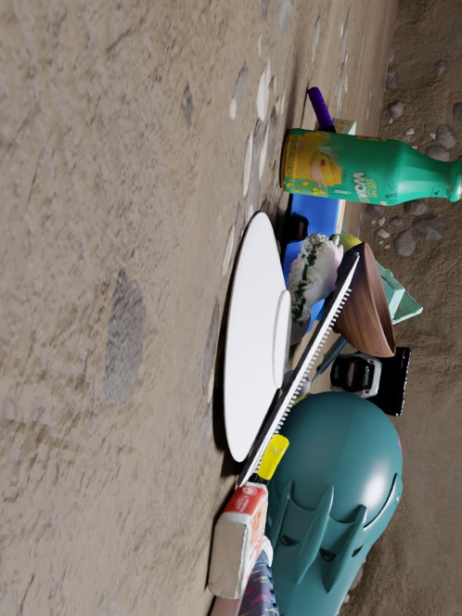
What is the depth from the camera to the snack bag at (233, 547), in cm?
83.8
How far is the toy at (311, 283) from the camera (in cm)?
87.8
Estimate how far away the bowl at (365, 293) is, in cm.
107.2
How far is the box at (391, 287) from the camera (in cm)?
133.2
